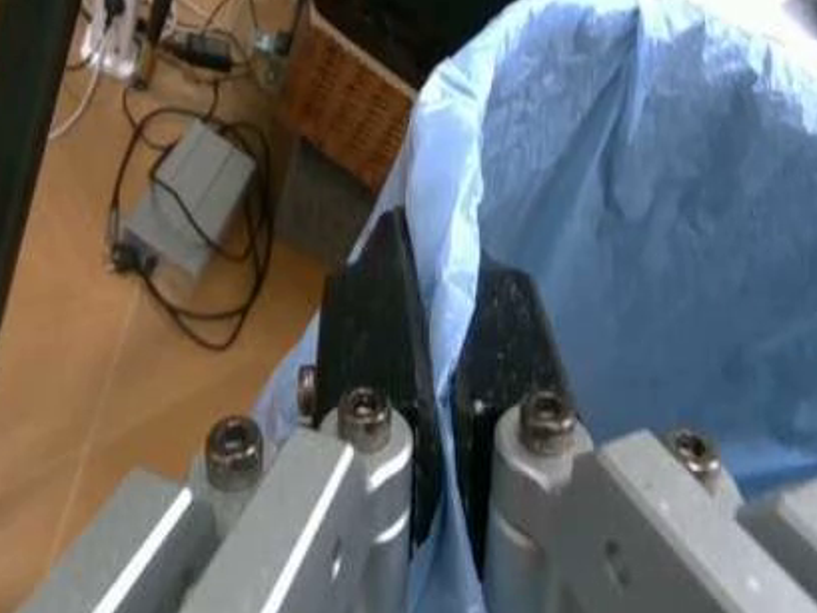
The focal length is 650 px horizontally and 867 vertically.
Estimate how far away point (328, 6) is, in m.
1.04
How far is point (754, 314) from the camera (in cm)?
21.6
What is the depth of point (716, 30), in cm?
18.1
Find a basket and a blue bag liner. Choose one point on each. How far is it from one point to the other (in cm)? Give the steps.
Basket: at (344, 102), depth ~ 108.9 cm
Blue bag liner: at (750, 268), depth ~ 21.1 cm
Gap across the image ~ 25.3 cm
Depth gap = 108.9 - 21.1 = 87.8 cm
Distance = sqrt(gap across the image**2 + depth gap**2) = sqrt(25.3**2 + 87.8**2) = 91.4 cm
